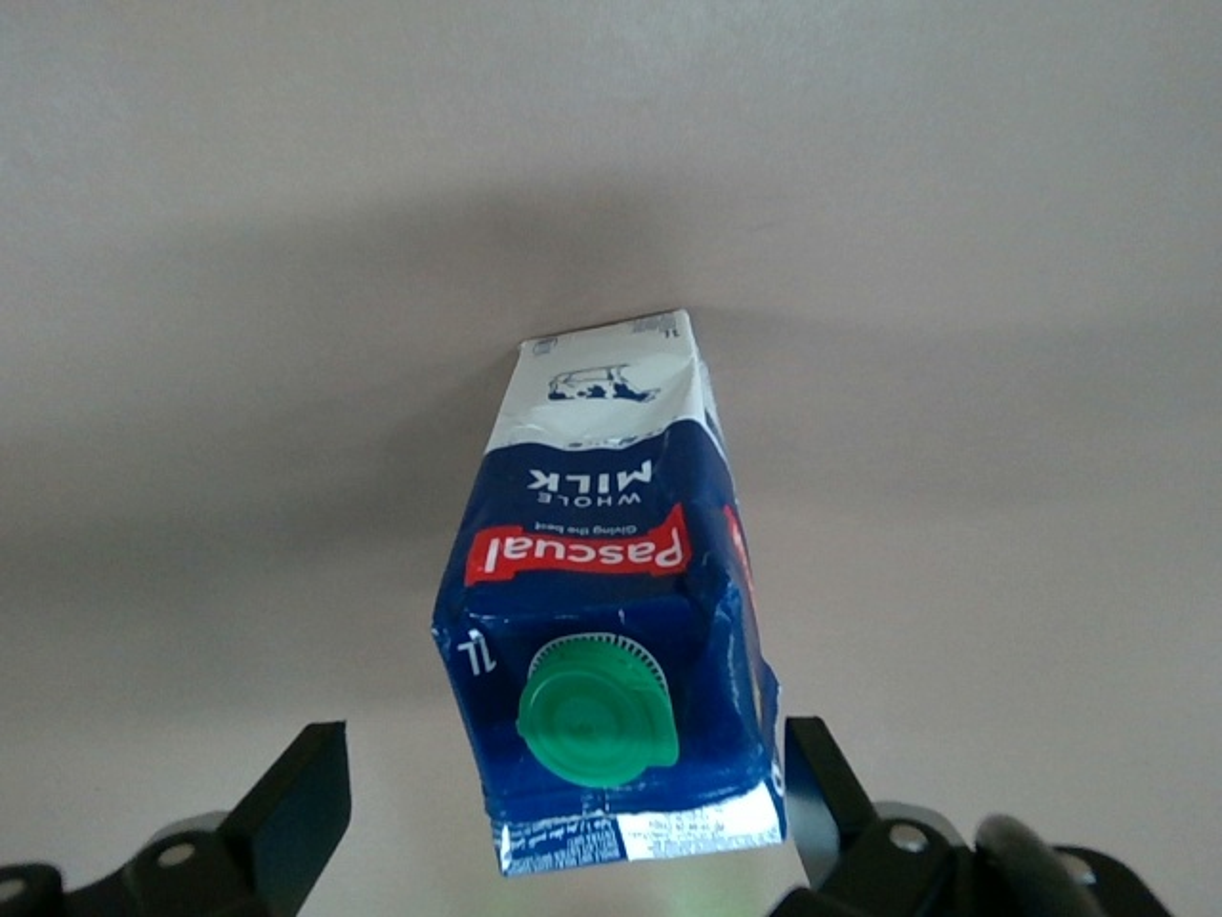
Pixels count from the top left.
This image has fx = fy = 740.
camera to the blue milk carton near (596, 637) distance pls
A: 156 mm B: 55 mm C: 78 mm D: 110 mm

A

